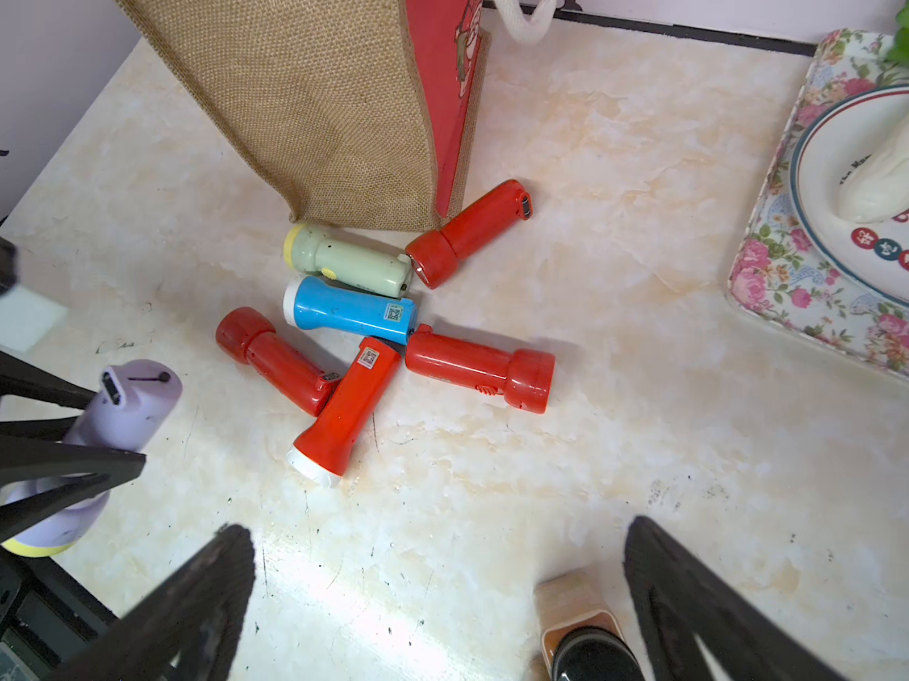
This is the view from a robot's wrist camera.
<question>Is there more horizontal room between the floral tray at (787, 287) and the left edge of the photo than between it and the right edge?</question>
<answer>yes</answer>
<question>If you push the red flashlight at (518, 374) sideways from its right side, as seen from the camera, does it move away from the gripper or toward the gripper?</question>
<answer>toward the gripper</answer>
